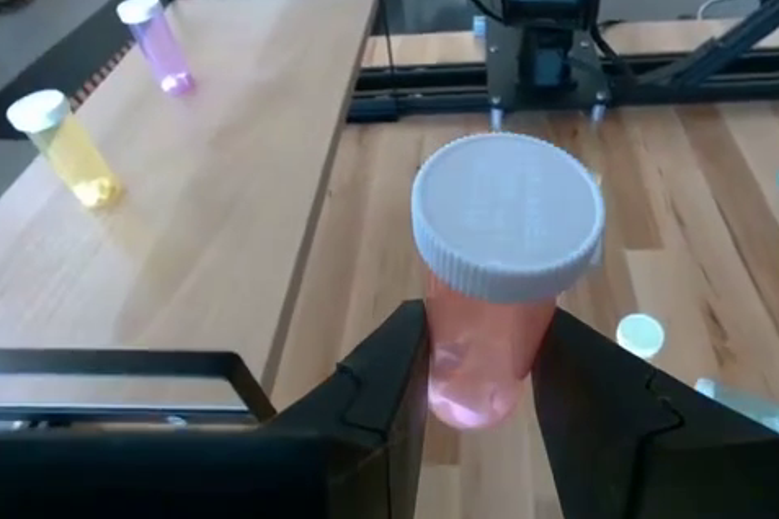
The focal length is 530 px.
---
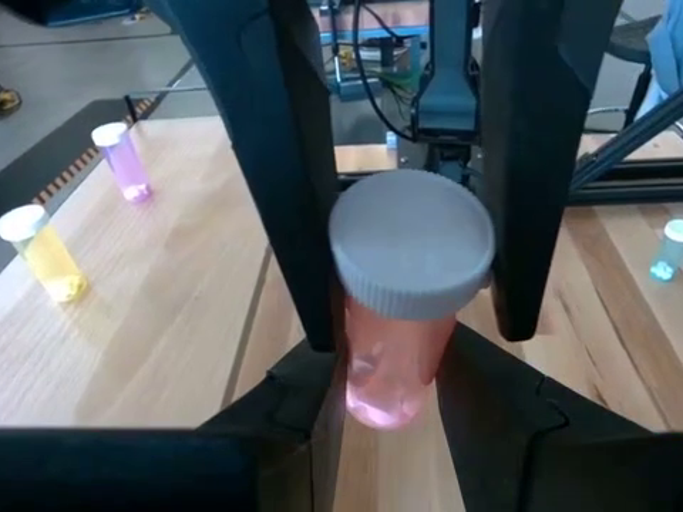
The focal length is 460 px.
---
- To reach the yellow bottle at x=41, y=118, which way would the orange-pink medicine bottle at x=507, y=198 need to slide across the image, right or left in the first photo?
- Left.
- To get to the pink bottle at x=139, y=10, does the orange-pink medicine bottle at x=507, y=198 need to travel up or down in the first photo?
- Up.
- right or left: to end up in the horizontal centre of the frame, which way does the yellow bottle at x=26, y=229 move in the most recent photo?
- Right.
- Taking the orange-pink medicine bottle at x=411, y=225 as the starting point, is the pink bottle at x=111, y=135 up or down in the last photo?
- Up.
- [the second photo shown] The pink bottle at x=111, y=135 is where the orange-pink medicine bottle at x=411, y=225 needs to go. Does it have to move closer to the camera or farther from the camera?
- Farther.
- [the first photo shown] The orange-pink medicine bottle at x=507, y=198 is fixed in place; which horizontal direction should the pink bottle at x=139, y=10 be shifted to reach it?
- Right.
